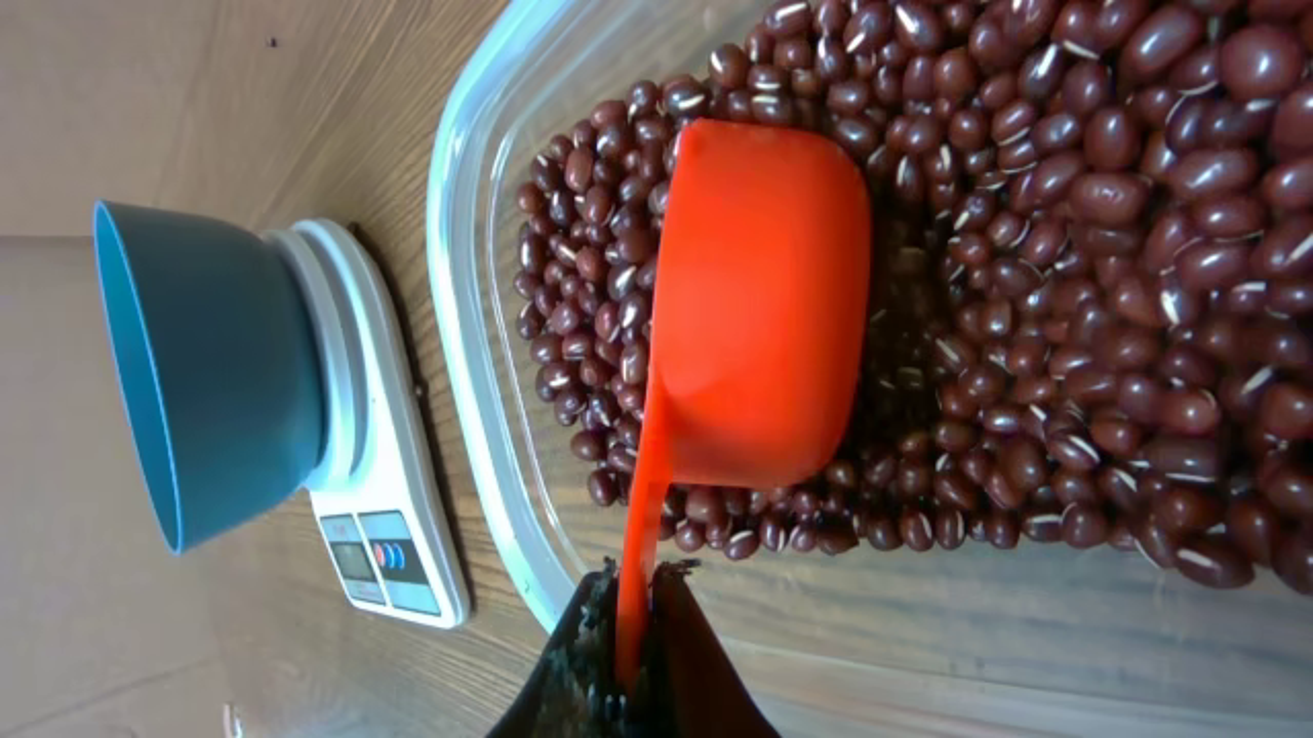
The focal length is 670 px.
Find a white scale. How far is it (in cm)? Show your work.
Pixel: (372, 484)
Edges: (304, 222), (407, 619)
Size in the image = √((407 - 304)² + (619 - 222)²) = 410 px
Real size ≈ 21.2 cm
Depth = focal length × real size / size in the image = 670 × 21.2 / 410 = 34.6 cm
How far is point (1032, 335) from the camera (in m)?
0.105
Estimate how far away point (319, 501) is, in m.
0.402
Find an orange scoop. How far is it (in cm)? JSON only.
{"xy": [760, 300], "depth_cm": 9.3}
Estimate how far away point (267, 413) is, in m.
0.284
